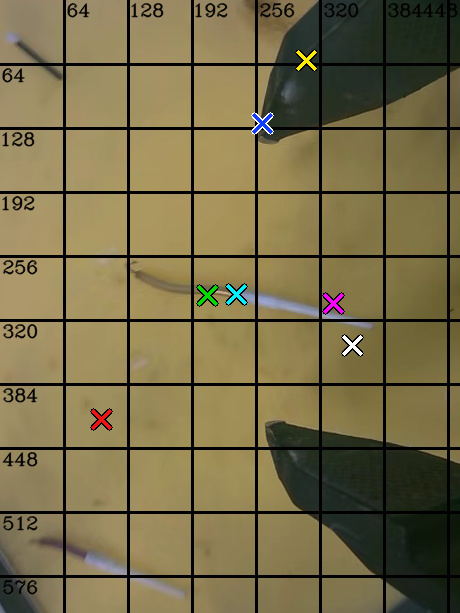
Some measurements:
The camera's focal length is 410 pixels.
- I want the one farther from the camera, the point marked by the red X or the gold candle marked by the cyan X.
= point marked by the red X
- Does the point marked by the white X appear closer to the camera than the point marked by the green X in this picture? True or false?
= true
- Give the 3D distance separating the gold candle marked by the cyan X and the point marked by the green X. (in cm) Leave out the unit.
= 1.1
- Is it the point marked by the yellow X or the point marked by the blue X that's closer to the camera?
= point marked by the yellow X
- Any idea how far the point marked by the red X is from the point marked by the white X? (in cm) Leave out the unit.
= 10.0
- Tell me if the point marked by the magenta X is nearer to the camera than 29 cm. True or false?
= true
